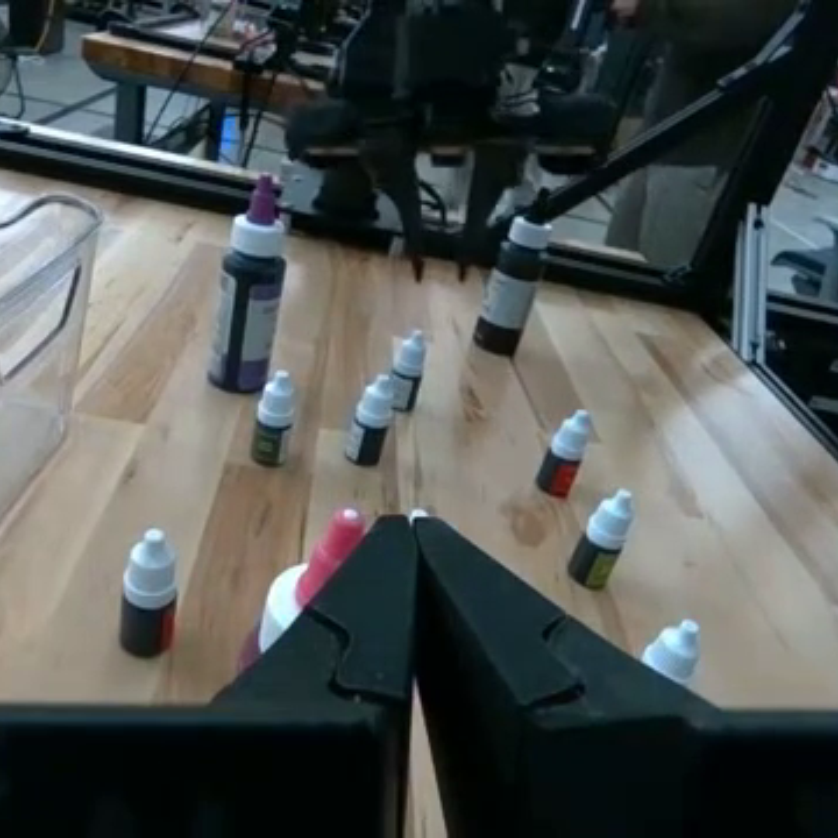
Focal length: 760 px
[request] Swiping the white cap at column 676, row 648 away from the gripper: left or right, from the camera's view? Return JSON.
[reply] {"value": "right"}
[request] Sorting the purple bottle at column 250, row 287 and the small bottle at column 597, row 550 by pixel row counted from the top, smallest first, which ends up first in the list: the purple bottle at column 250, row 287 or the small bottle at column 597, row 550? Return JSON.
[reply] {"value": "the purple bottle"}
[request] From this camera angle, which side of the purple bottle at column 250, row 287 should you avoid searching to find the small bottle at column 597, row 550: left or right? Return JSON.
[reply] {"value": "left"}
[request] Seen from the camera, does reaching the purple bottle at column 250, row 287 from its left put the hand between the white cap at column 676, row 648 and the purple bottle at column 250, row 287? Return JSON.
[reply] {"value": "no"}
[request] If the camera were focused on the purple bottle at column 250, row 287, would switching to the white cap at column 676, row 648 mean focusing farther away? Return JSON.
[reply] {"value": "no"}
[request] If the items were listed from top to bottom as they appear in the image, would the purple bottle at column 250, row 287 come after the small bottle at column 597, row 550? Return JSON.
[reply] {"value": "no"}
